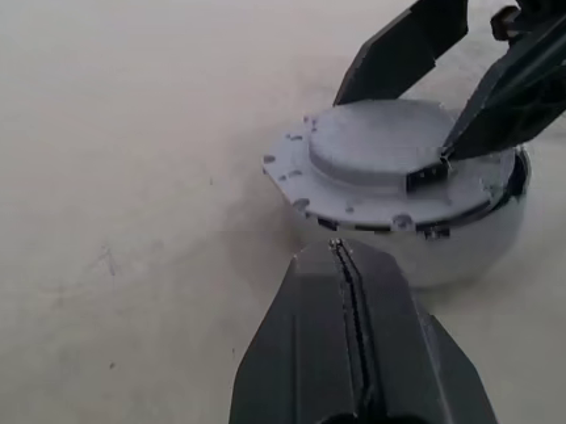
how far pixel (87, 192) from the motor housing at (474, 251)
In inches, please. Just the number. 6.8
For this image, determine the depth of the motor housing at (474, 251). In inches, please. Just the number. 6.7
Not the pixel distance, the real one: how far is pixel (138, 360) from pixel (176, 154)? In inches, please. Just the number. 4.7
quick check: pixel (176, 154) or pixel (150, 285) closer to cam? pixel (150, 285)
